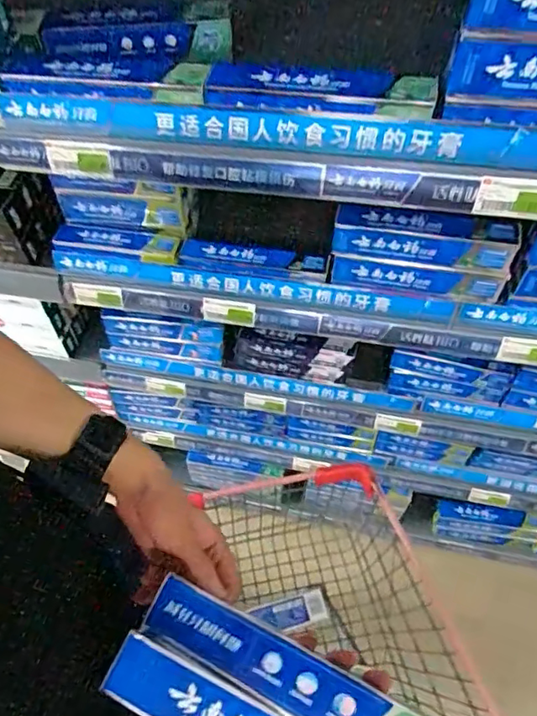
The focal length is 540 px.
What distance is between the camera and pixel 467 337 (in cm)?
79.0

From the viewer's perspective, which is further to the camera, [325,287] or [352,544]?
[352,544]

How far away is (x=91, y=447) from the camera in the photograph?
1.516 feet

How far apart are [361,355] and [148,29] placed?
1.763 feet

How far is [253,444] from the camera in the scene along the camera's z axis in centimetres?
119.7

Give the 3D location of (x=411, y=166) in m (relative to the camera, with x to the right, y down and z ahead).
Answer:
(0.144, -0.192, 0.604)

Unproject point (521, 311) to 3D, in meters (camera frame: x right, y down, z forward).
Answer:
(0.326, -0.054, 0.749)

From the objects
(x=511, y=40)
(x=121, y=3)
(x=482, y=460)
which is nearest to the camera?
(x=511, y=40)

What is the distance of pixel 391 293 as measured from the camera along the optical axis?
0.765 m

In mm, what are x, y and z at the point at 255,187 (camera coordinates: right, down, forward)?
(-18, -186, 640)

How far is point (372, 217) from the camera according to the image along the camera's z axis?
0.694 metres

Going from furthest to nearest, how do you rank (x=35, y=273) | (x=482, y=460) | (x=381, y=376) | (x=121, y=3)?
(x=482, y=460) > (x=381, y=376) > (x=35, y=273) > (x=121, y=3)

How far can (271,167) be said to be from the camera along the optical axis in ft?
2.045

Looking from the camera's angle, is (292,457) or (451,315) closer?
(451,315)

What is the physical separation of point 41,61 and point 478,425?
2.721 ft

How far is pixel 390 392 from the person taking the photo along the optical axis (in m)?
0.957

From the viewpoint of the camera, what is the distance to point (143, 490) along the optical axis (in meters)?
0.459

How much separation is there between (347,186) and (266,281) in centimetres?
20.5

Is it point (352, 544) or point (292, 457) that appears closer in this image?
point (352, 544)

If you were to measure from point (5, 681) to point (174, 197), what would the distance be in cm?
62.2

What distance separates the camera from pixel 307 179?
631mm

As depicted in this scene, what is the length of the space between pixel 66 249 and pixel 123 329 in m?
0.181

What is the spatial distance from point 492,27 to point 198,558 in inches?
20.26
